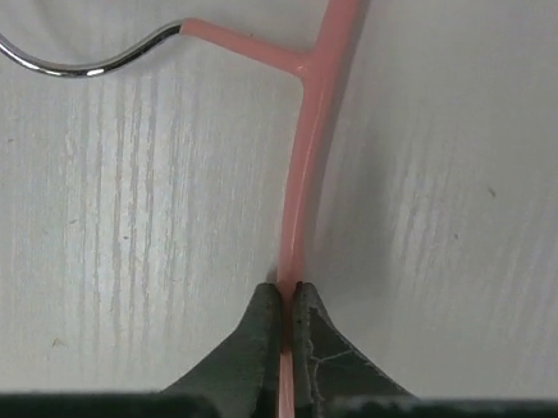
Straight-line distance, the hook near column 60, row 70 to the thin pink shoulder near column 316, row 115: 0.066 m.
The hook near column 60, row 70 is at a depth of 0.143 m.
The direct distance between pixel column 21, row 348 and pixel column 64, row 7 works out to 0.096 m.
